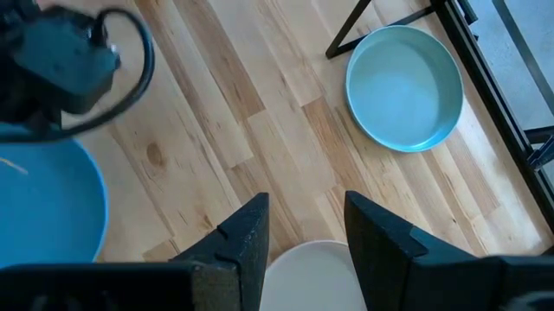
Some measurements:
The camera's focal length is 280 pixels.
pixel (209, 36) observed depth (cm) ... 37.6
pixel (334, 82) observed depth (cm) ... 40.3
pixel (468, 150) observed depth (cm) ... 43.3
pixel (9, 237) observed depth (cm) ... 31.1
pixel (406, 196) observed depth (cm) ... 40.7
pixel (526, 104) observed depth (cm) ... 154.0
